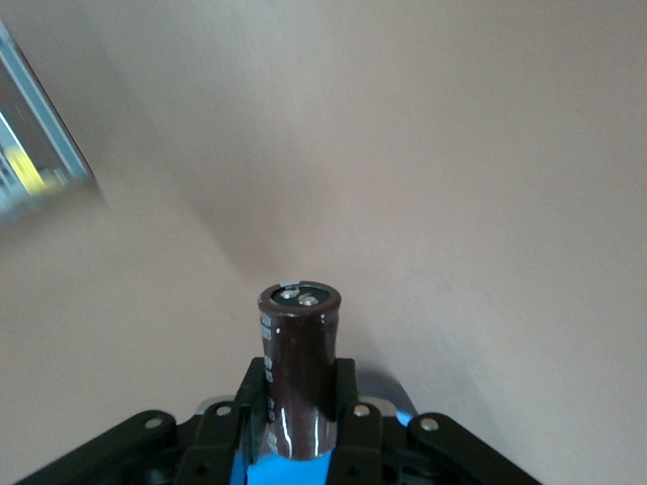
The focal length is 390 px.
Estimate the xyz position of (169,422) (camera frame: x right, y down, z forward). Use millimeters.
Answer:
(-45, 50, 111)

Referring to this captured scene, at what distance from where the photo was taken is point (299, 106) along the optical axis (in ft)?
0.772

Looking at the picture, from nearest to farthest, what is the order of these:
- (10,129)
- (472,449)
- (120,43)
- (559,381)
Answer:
(472,449) → (10,129) → (120,43) → (559,381)

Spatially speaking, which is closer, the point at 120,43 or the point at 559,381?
the point at 120,43

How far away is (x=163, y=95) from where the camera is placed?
23.3cm

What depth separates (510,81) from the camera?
0.233m

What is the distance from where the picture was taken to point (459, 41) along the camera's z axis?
22.9cm

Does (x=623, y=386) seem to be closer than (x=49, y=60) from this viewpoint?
No

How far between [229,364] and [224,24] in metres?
0.213

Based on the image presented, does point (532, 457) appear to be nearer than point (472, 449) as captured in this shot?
No

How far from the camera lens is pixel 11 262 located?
25.1 centimetres

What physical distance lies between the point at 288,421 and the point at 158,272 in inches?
6.07

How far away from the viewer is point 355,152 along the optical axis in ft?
0.789

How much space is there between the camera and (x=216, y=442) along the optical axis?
0.326ft

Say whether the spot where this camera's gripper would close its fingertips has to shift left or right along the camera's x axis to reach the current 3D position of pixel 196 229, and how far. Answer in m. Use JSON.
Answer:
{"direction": "left", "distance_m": 0.072}

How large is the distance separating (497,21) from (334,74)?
10.0 cm

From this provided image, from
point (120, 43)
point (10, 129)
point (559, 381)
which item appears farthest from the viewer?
point (559, 381)

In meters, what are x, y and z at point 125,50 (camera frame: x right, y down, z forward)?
(-0.118, -0.116, 0.229)

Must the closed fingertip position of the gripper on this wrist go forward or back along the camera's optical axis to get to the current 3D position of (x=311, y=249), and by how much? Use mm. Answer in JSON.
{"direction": "forward", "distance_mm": 87}

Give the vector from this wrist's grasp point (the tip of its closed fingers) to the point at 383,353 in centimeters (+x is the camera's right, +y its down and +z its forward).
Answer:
(4.9, 1.0, 10.1)

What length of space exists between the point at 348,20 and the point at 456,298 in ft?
0.604

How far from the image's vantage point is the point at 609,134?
0.786 feet

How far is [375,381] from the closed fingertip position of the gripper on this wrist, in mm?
117

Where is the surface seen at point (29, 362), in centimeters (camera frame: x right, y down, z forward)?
(-20.2, 7.9, 26.4)

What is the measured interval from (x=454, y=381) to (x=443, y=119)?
0.174 meters

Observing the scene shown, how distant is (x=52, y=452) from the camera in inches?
10.91

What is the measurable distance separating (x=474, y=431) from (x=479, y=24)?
26.7 cm
